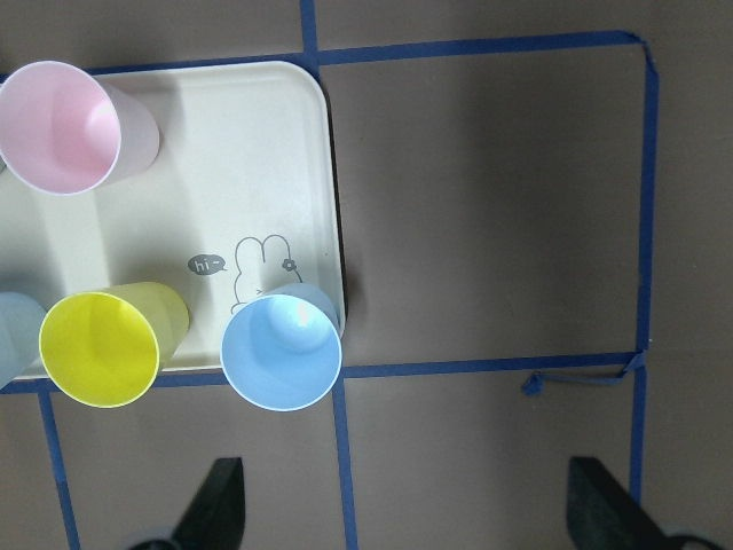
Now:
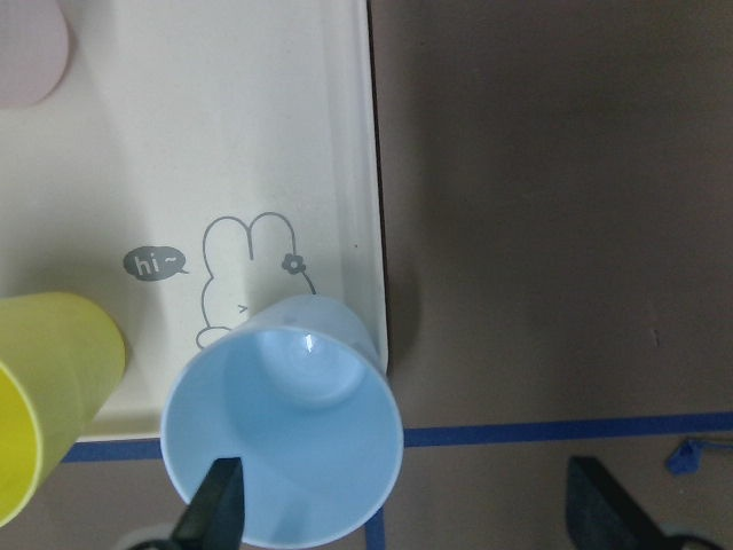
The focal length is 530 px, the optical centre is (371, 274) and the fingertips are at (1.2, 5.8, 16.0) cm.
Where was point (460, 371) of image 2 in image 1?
[391, 331]
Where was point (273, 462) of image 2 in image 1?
[279, 377]
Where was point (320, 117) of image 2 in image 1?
[303, 179]
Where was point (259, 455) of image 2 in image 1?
[271, 373]
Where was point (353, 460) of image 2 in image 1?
[321, 370]
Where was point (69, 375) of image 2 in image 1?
[167, 322]
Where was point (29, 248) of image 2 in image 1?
[132, 256]
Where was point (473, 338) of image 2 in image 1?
[399, 310]
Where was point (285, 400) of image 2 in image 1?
[285, 347]
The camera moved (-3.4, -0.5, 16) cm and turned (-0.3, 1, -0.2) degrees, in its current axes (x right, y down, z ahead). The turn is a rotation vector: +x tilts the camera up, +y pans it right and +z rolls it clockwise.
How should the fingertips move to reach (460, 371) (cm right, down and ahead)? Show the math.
Same point in image 1: (391, 331)
Lens distortion: small
Corrected for the turn = (391, 331) rotated by (0.3, -1, 0.2) degrees = (382, 328)
Disparity in x = 382 - 460 = -78 px
Pixels from centre = 382 - 371 = 11 px
Depth = (focal length * move right - pixels from centre * move ahead) / disparity = (530 * (-3.4) - 11 * 16) / (-78) = (-1802 - 176) / (-78) = -1978 / (-78) = 25.4 cm
Right of the camera = (x - centre x) * depth / focal length = (460 - 371) * 25.4 / 530 = 4.3 cm
Down from the camera = (y - centre y) * depth / focal length = (371 - 274) * 25.4 / 530 = 4.6 cm
Offset = (right, down, depth) - fingertips = (4.3, 4.6, 25.4) - (1.2, 5.8, 16.0) = (3.1, -1.2, 9.4) cm
Would closing now pinch that exact spot? no
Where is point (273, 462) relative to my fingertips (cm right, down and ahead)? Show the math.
Same point in image 1: (279, 377)
Lens distortion: small
Corrected for the turn = (279, 377) rotated by (0.3, -1, 0.2) degrees = (269, 374)
Disparity in y = 374 - 462 = -88 px
Pixels from centre = 374 - 274 = 100 px
Depth = (focal length * move down - pixels from centre * move ahead) / disparity = (530 * (-0.5) - 100 * 16) / (-88) = (-265 - 1600) / (-88) = -1865 / (-88) = 21.2 cm
Right of the camera = (x - centre x) * depth / focal length = (273 - 371) * 21.2 / 530 = -3.9 cm
Down from the camera = (y - centre y) * depth / focal length = (462 - 274) * 21.2 / 530 = 7.5 cm
Offset = (right, down, depth) - fingertips = (-3.9, 7.5, 21.2) - (1.2, 5.8, 16.0) = (-5.1, 1.7, 5.2) cm
Would closing now pinch that exact spot? no
